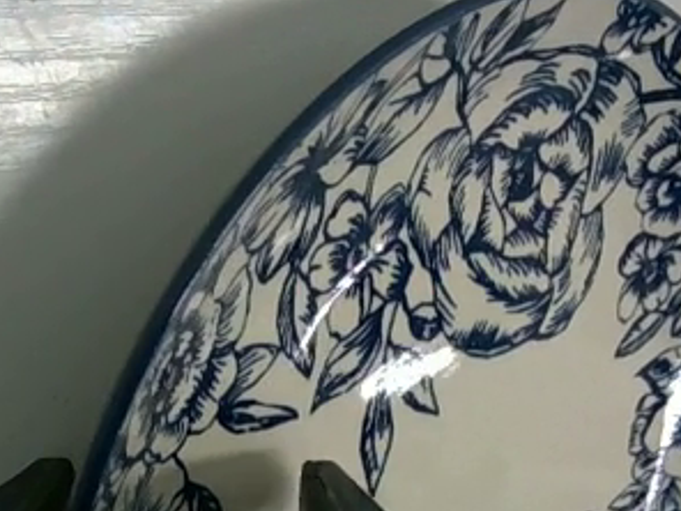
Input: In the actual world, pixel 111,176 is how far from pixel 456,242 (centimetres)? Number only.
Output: 6.5
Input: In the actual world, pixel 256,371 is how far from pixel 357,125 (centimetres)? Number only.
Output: 4.1
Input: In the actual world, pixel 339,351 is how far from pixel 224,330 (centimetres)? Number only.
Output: 2.8
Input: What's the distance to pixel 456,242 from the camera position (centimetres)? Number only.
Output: 16.9
